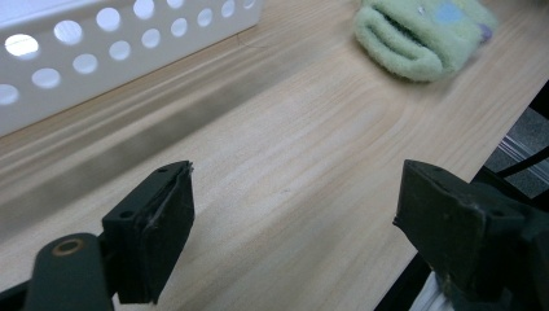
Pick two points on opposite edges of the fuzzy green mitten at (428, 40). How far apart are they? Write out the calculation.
Actual span: about 8.4 cm
Opposite edges: (359, 40), (486, 40)
Apparent span = 486 - 359 = 127 px
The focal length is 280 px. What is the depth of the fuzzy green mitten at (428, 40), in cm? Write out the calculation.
Distance = focal length * actual span / apparent span = 280 * 8.4 / 127 = 18.5 cm
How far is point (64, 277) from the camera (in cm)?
5.1
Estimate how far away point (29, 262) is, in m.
0.097
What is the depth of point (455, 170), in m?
0.151
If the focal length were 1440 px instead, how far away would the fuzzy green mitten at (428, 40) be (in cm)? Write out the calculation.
Distance = focal length * actual span / apparent span = 1440 * 8.4 / 127 = 95.2 cm
